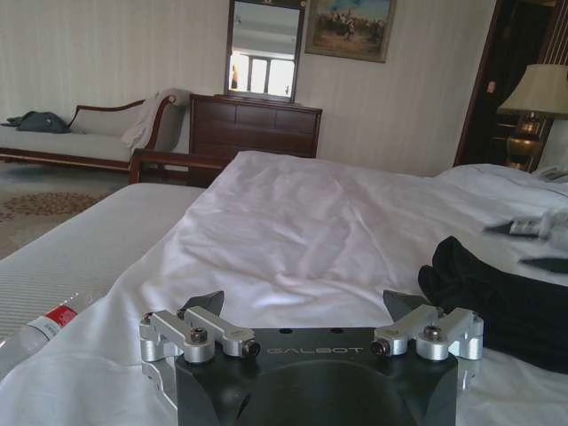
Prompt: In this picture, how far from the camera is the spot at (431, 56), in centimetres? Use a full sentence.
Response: Measured from the camera, the spot at (431, 56) is 344 centimetres away.

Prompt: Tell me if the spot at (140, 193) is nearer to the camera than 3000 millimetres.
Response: Yes

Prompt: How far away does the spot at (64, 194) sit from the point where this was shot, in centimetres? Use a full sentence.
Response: The distance from the camera to the spot at (64, 194) is 275 centimetres.

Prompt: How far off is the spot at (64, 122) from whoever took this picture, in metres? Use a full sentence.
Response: The estimated depth of the spot at (64, 122) from the camera is 3.32 metres.

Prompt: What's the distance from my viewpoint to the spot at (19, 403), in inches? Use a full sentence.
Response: Relative to the camera, the spot at (19, 403) sits at a depth of 11 inches.

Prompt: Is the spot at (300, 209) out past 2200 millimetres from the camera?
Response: No

